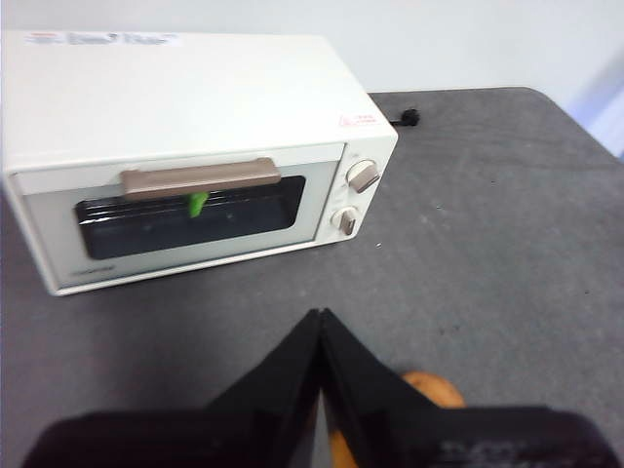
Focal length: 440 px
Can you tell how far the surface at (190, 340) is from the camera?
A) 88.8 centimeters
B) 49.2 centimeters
B
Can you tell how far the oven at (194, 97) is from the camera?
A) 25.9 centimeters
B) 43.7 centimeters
B
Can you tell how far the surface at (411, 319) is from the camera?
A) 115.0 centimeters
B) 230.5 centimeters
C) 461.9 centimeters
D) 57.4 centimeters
D
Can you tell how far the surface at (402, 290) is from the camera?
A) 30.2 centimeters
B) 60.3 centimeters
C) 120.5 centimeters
B
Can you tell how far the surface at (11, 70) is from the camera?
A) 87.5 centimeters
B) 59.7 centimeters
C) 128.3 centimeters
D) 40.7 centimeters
D
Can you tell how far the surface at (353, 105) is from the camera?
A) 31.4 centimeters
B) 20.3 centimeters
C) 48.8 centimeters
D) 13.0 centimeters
C
